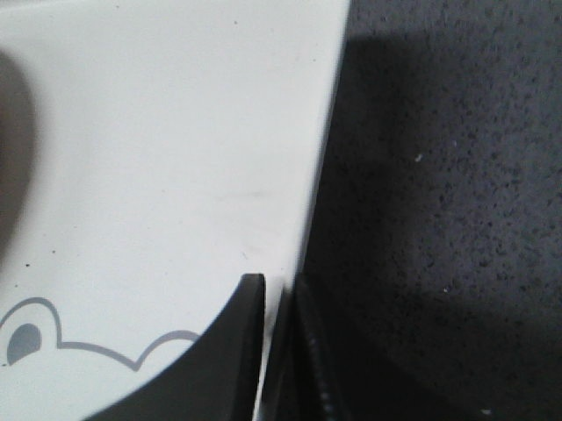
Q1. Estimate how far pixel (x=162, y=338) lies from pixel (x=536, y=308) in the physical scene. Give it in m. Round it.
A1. Just about 0.13 m.

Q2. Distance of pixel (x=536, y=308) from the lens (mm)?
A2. The camera is 161 mm from pixel (x=536, y=308).

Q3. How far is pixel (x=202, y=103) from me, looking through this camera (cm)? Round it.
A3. Pixel (x=202, y=103) sits about 17 cm away.

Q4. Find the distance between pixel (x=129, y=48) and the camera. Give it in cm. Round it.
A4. The depth is 19 cm.

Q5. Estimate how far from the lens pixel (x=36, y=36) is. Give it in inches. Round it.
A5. I'd estimate 9 in.

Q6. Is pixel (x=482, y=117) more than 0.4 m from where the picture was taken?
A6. No

